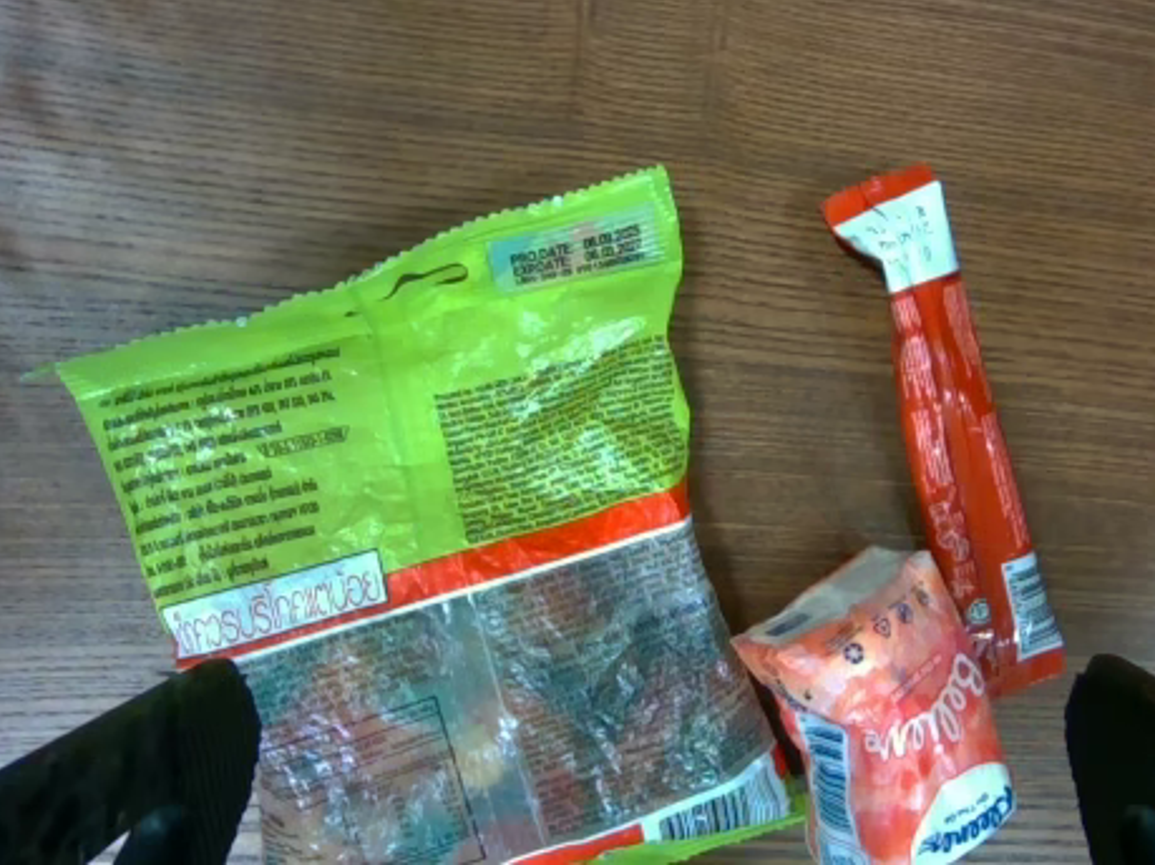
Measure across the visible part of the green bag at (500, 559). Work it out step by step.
Actual span ≈ 11.9 cm
Endpoints: (173, 655), (688, 505)
Span in pixels = √((688 − 173)² + (655 − 505)²) = 536 px
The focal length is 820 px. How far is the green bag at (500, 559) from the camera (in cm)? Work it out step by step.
Depth = focal length × actual span / span in pixels = 820 × 11.9 / 536 = 18.2 cm
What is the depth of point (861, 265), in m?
0.232
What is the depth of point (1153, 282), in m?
0.248
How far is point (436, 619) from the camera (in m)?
0.184
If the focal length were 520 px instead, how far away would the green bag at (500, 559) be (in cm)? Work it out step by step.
Depth = focal length × actual span / span in pixels = 520 × 11.9 / 536 = 11.5 cm
